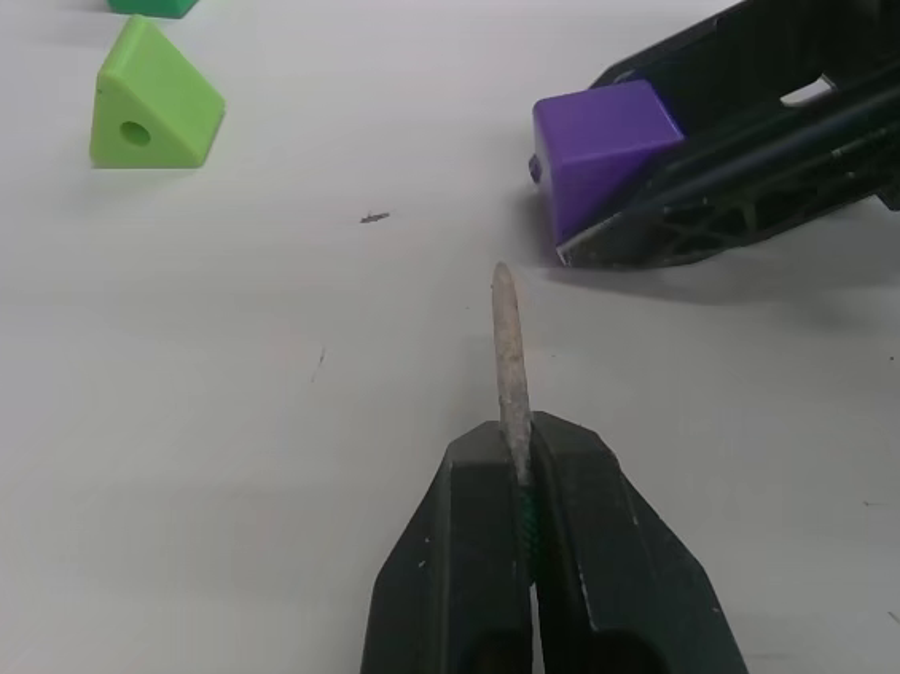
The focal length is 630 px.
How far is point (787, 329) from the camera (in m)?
0.139
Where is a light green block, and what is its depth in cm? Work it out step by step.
Location: (150, 104)
Edge pixels: (153, 167), (166, 37)
Size in the image = √((166 − 153)² + (167 − 37)²) = 131 px
Physical size ≈ 3.6 cm
Distance from the camera = focal length × physical size / size in the image = 630 × 3.6 / 131 = 17.3 cm
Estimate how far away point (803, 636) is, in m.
0.101
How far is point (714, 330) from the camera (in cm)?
13.9
